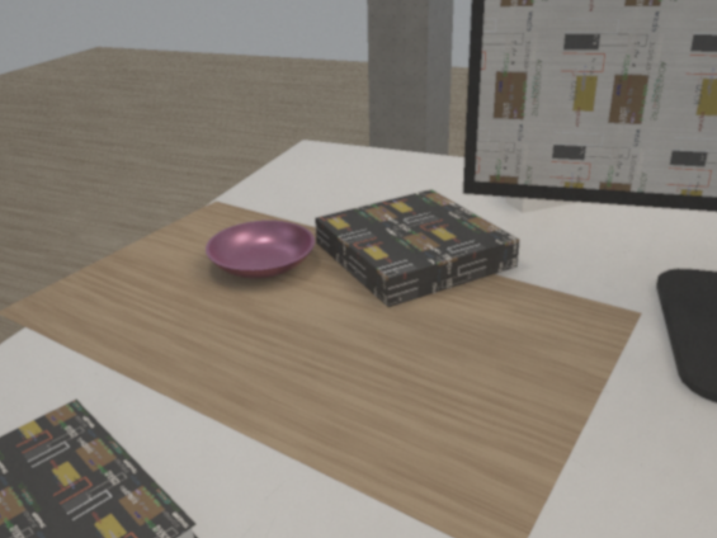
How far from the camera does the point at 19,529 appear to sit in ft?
1.192

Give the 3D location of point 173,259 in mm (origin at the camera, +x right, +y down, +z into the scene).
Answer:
(-176, -9, 649)

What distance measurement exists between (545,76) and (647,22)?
0.068 m

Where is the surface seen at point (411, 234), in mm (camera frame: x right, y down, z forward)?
(47, -32, 620)

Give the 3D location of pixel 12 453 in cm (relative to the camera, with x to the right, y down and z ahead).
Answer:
(-20.8, 11.0, 41.2)

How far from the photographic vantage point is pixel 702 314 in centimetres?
53.4

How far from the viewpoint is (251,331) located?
54.1 cm

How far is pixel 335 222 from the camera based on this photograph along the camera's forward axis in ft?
2.115

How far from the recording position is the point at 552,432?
440 mm

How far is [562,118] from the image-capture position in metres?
0.473

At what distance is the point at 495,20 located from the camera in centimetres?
45.3

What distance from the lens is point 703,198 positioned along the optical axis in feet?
1.567

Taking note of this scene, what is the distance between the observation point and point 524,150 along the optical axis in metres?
0.490
